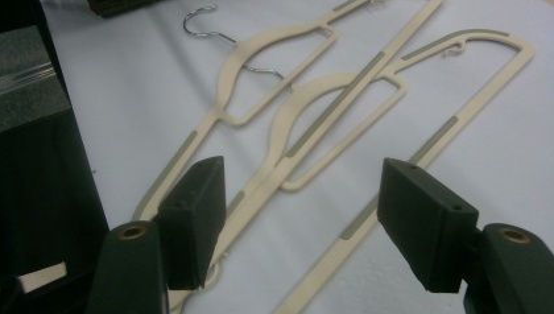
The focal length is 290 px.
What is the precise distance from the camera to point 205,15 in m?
0.322

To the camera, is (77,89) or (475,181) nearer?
(475,181)

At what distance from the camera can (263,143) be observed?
9.34 inches

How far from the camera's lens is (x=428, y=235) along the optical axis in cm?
7.4

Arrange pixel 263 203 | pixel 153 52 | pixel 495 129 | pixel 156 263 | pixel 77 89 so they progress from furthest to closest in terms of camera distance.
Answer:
pixel 153 52 → pixel 77 89 → pixel 495 129 → pixel 263 203 → pixel 156 263

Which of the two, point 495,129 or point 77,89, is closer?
point 495,129

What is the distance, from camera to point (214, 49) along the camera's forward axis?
11.56 inches

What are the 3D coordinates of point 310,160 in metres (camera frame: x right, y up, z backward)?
(0.027, -0.003, -0.229)

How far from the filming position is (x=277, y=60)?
0.934 feet

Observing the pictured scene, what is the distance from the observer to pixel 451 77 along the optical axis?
27.2 centimetres

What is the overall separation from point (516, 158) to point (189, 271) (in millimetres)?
266

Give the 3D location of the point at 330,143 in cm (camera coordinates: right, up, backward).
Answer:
(4.4, 1.1, -23.7)

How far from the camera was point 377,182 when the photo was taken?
219mm

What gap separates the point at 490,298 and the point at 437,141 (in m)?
0.198

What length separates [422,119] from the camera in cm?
24.8

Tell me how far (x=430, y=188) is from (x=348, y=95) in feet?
0.640

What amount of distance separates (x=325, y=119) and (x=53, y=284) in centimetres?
26.8

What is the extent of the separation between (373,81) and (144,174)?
0.218m

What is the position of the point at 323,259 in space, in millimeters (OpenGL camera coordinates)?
(31, -68, -190)

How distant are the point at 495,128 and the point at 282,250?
8.14 inches

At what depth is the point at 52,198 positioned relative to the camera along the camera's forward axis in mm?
287

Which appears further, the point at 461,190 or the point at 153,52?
the point at 153,52

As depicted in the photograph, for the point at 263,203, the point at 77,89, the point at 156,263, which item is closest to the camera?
the point at 156,263
